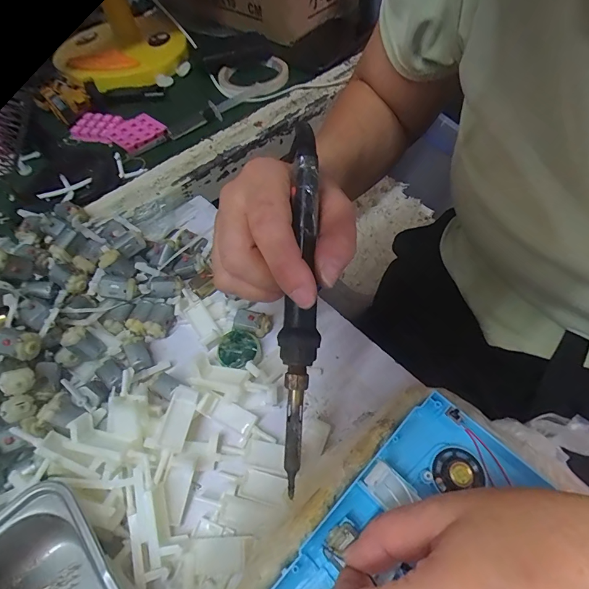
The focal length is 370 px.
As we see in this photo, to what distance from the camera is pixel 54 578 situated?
0.22 meters

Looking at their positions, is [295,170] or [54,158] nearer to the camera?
[295,170]

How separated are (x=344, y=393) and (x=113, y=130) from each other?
1.376 ft

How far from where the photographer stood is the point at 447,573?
0.390ft

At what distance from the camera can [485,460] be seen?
0.21 meters

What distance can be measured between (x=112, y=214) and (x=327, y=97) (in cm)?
30.3

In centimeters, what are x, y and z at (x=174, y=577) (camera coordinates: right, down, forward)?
(-7.2, 16.9, 21.9)

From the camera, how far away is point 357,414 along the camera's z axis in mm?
268

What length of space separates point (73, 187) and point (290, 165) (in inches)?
11.21

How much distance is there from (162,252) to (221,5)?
0.46 m

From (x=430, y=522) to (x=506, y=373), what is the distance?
236 mm

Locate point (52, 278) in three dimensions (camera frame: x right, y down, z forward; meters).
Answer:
(-0.202, -0.014, 0.307)

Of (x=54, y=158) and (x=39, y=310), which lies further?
(x=54, y=158)

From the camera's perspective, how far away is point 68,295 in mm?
312

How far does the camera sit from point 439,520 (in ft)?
0.48

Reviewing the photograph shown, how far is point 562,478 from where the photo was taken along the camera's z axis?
0.696 ft

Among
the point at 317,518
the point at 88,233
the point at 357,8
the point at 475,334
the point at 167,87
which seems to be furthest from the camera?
the point at 357,8

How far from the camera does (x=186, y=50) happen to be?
587 millimetres

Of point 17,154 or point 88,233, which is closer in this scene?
point 88,233

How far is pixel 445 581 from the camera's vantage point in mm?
117

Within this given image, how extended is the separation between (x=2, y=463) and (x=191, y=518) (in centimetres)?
12.8

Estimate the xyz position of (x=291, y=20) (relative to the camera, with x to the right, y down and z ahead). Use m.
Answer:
(-0.005, -0.395, 0.530)

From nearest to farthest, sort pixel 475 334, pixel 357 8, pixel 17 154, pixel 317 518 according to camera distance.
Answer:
1. pixel 317 518
2. pixel 475 334
3. pixel 17 154
4. pixel 357 8
